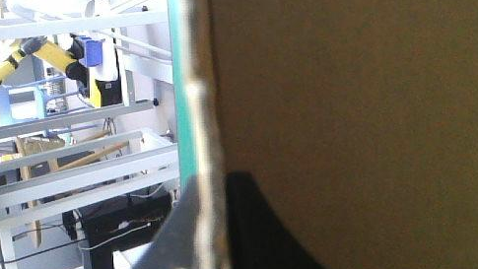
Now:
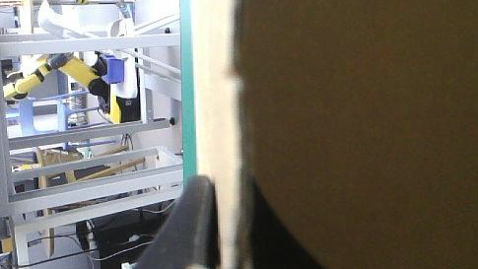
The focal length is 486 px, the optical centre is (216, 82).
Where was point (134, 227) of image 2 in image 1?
[123, 213]
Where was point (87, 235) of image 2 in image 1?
[74, 225]
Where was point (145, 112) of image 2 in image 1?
[127, 95]
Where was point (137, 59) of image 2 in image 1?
[115, 40]
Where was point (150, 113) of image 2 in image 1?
[132, 95]
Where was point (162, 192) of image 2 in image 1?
[149, 176]
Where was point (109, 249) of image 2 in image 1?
[99, 238]
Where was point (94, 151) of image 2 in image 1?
[76, 136]
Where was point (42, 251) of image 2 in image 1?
[29, 244]
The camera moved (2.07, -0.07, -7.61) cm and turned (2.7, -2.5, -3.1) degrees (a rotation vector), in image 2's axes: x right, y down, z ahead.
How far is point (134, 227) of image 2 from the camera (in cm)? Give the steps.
In image 1: (123, 213)
Lens distortion: small
Corrected for the turn = (123, 213) rotated by (-2.7, 2.5, 3.1) degrees = (136, 232)
Shift in y = 232 - 227 = 5 px, too small to triangulate
Depth by eye ~ 217.1 cm
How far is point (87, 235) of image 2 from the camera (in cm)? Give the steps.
In image 1: (74, 225)
Lens distortion: small
Corrected for the turn = (74, 225) rotated by (-2.7, 2.5, 3.1) degrees = (87, 241)
Shift in y = 241 - 235 = 6 px, too small to triangulate
Depth by eye ~ 222.9 cm
